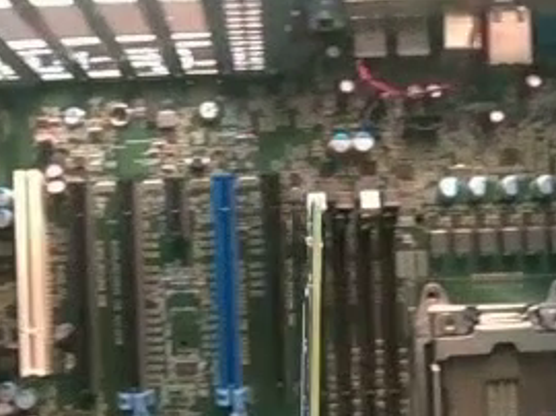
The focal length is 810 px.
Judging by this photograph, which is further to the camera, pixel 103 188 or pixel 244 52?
pixel 103 188

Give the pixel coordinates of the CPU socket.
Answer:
[503, 408]

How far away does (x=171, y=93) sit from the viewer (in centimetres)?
36.0

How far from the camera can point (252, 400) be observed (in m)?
0.341

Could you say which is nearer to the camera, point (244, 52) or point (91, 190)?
point (244, 52)

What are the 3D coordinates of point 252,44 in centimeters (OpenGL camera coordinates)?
(-1.0, 6.1, -31.6)

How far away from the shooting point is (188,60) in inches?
13.24

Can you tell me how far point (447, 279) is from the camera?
34.8 cm

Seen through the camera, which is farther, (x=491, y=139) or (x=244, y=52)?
(x=491, y=139)

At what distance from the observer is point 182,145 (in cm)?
35.7

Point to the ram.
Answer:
(316, 408)

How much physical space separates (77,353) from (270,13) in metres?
0.161

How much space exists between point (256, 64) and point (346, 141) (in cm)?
4.9

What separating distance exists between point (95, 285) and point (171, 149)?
6.7 centimetres

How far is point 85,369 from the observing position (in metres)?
0.338

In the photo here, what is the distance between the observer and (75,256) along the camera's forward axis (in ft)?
1.130

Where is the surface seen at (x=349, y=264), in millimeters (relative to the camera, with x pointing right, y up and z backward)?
(30, -25, -346)

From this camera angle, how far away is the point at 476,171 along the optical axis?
35.4cm

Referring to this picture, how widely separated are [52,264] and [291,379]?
0.114 metres
